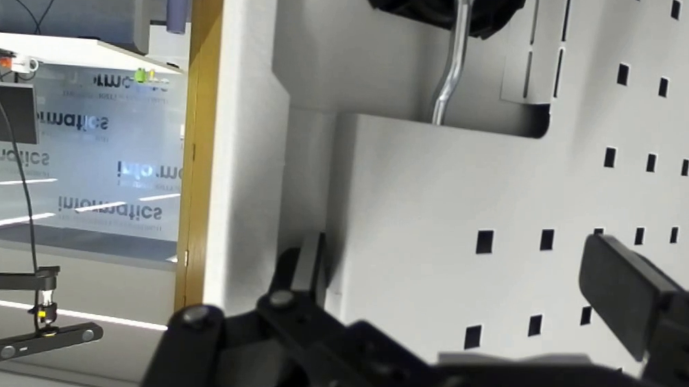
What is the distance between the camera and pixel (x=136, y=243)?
Its depth is about 10.4 ft.
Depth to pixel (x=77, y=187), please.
10.6 ft or so.
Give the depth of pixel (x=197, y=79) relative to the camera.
It's about 9.6 ft away.
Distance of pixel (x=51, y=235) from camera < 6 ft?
No.
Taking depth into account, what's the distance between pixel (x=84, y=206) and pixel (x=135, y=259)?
I get 1.7 ft.
